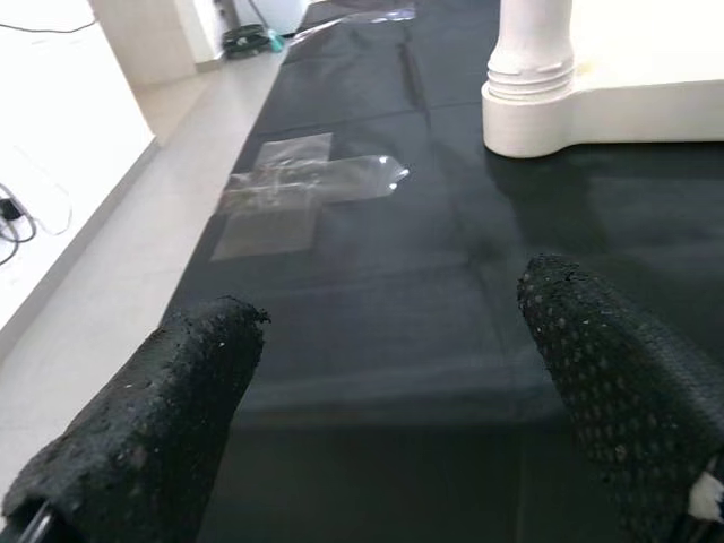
| distant one of the point at (x=296, y=464), the point at (x=155, y=524) | point at (x=296, y=464) |
| the point at (x=589, y=77) compared to the point at (x=589, y=295), nearer | point at (x=589, y=295) |
| the point at (x=421, y=96)/the point at (x=559, y=101) farther from lens | point at (x=421, y=96) |
